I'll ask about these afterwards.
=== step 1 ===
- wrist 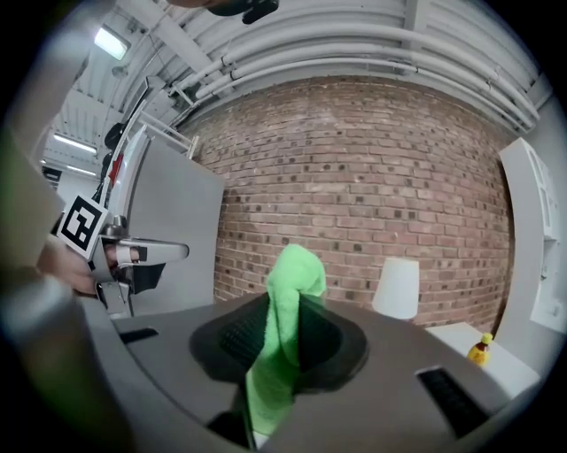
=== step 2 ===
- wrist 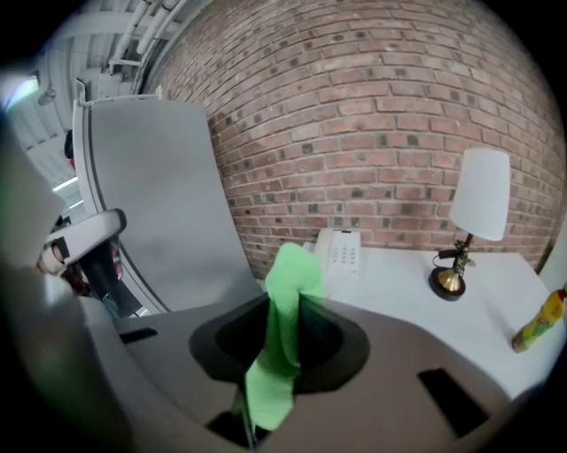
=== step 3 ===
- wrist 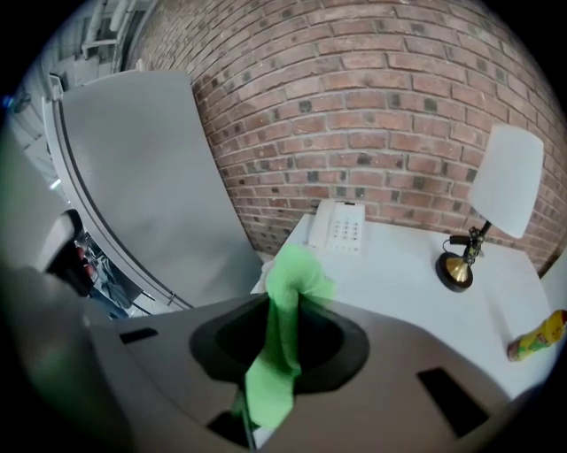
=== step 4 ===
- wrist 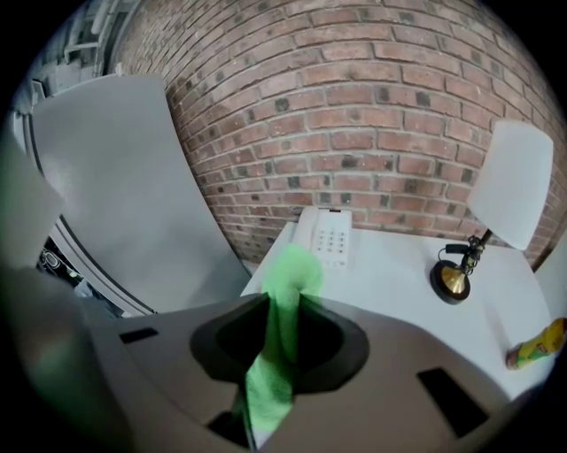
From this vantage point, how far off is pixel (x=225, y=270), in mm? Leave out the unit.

719

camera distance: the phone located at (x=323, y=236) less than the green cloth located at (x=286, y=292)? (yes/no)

No.

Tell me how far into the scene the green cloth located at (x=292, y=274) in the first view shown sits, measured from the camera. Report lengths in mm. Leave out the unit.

101

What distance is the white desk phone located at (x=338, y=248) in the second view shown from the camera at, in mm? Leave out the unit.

461

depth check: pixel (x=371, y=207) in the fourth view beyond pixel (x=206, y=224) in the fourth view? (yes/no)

No.

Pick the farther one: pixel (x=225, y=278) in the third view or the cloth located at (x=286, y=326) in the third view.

pixel (x=225, y=278) in the third view

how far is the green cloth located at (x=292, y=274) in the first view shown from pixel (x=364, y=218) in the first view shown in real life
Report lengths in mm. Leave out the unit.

634

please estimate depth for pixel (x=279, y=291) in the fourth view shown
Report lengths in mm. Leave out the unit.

93

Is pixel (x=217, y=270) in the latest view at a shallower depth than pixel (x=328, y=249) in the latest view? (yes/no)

No.

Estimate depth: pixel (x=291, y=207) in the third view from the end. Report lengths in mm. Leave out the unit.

587

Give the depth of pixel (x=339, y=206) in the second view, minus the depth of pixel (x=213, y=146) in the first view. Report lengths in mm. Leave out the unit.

-507

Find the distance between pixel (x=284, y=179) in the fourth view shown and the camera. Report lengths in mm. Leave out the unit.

438

